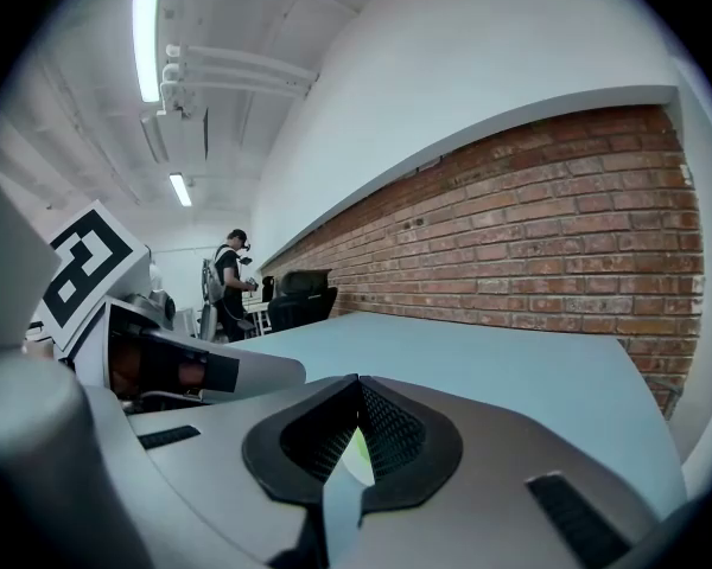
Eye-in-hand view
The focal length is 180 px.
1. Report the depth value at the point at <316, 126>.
1066 millimetres
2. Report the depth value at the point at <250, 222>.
3937 millimetres
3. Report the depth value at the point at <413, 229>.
750 millimetres
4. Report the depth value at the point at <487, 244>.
518 millimetres
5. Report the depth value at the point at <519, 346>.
359 millimetres
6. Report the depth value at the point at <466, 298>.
593 millimetres
